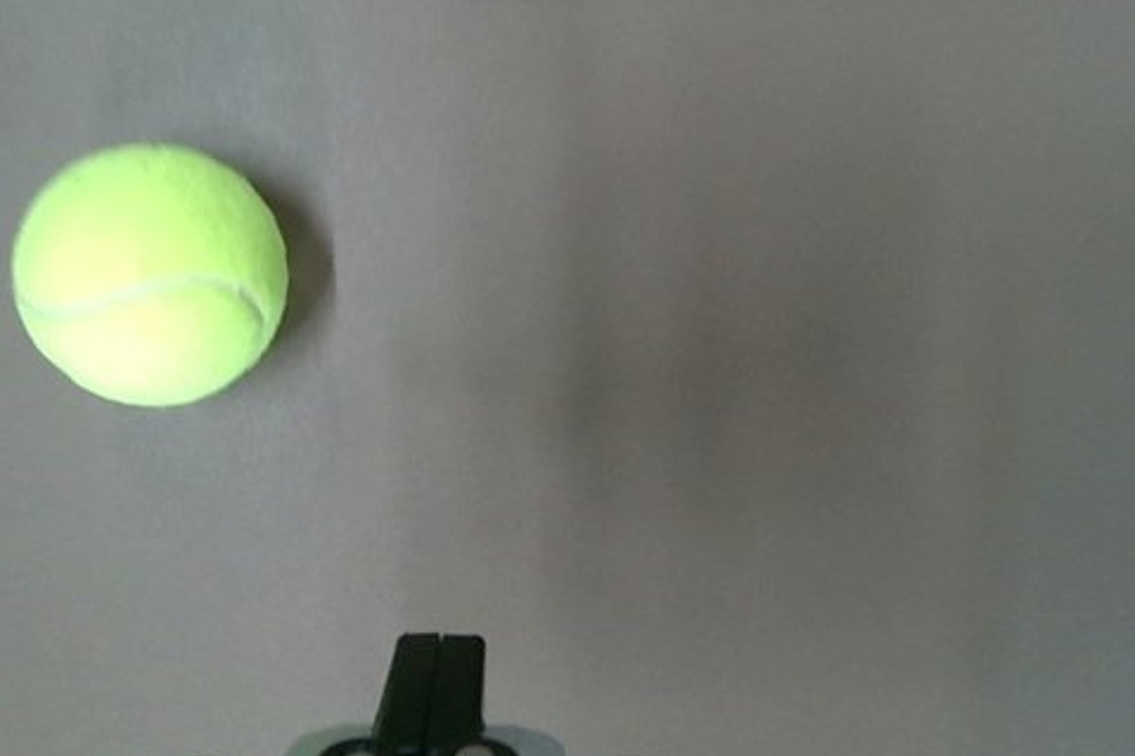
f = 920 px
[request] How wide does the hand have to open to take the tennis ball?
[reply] The tennis ball measures 6.6 cm across.
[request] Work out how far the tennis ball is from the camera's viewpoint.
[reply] The camera sees the tennis ball at a depth of 22.0 cm.
